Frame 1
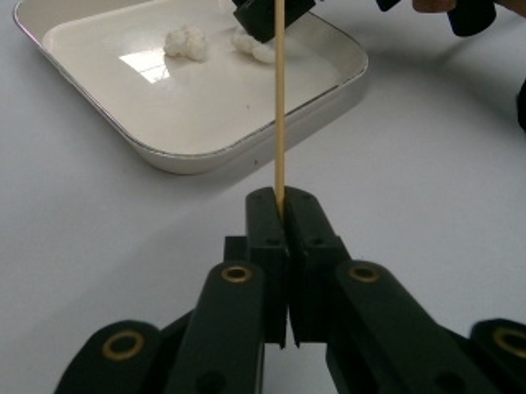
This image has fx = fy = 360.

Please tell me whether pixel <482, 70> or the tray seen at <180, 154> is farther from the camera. pixel <482, 70>
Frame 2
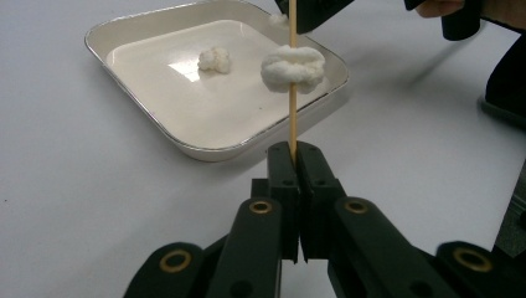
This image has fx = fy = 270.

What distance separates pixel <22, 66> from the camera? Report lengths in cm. 18.0 cm
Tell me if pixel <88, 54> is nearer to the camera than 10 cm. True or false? false
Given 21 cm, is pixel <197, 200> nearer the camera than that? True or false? true
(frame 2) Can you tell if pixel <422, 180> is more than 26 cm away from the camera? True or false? false
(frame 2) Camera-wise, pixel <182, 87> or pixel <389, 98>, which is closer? pixel <182, 87>
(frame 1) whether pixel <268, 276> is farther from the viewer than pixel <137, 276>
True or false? false
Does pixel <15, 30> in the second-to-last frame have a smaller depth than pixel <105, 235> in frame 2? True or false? false
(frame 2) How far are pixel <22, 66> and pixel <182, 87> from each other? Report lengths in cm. 10.7 cm
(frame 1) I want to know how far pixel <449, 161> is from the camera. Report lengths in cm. 19.2 cm
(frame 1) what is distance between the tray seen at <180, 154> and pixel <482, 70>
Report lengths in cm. 23.6 cm
